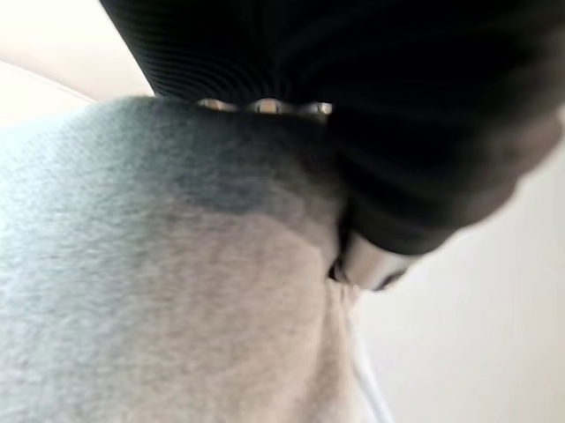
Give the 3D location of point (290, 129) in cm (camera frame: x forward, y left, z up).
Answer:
(8.7, -0.1, 3.0)

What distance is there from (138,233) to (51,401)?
45 mm

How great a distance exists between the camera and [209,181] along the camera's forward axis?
0.083 m

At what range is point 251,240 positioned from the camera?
83 mm

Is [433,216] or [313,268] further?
[313,268]

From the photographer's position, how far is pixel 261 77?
0.240 feet

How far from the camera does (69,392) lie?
0.068 metres

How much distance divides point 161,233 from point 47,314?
0.034m

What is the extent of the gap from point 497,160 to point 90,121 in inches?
4.32

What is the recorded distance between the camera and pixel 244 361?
0.079m

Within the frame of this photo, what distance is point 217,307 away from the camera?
0.257ft

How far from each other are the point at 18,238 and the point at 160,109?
0.055 meters

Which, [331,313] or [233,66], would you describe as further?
[331,313]

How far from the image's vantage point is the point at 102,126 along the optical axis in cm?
8.7

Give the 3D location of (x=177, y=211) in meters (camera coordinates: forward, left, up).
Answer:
(0.081, 0.033, 0.005)

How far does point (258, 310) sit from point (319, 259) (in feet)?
0.083

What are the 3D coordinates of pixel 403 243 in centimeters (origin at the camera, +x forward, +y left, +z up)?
(7.7, -3.2, -0.5)

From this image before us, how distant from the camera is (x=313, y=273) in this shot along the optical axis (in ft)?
0.293

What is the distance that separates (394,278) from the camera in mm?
96

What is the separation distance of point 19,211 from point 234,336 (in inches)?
2.85
